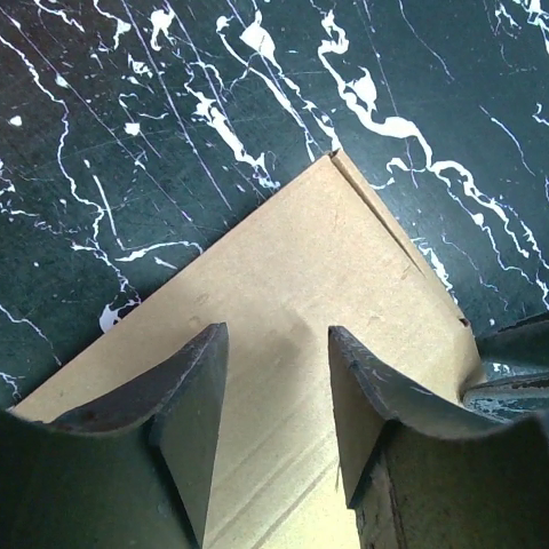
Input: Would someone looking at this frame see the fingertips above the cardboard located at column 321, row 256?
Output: No
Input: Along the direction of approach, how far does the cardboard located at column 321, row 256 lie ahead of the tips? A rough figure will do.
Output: ~4cm
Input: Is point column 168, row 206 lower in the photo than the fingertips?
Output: No
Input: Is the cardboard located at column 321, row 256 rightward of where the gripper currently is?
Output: Yes
